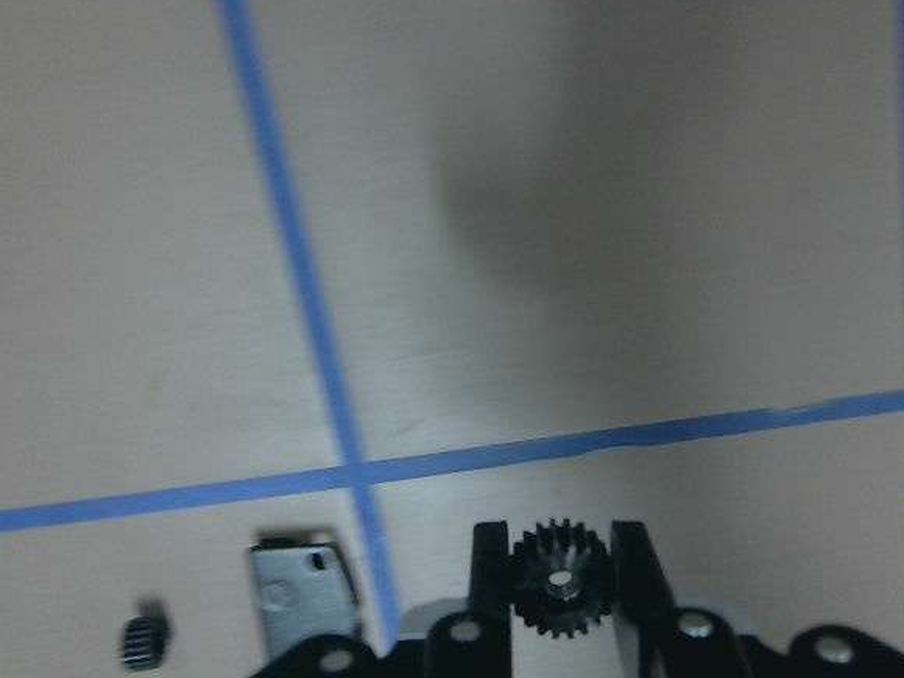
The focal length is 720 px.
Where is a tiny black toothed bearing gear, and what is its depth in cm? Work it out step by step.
Location: (563, 572)
Opposite edges: (561, 524), (561, 633)
Size in pixels = 633 - 524 = 109 px
Real size ≈ 2.2 cm
Depth = focal length * real size / size in pixels = 720 * 2.2 / 109 = 14.5 cm
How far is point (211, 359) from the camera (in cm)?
28.2
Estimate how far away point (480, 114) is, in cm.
26.2
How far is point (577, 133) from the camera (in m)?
0.27
